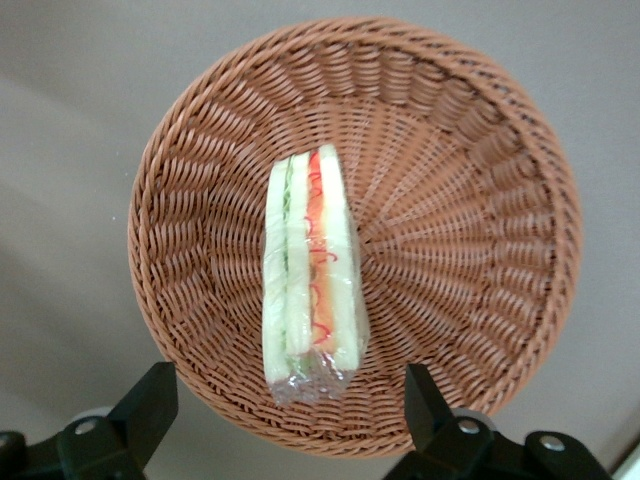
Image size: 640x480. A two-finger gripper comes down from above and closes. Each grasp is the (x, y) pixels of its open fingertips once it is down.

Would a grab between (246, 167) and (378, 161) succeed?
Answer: No

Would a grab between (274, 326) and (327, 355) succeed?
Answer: No

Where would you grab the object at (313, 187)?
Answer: [[246, 318], [379, 290]]

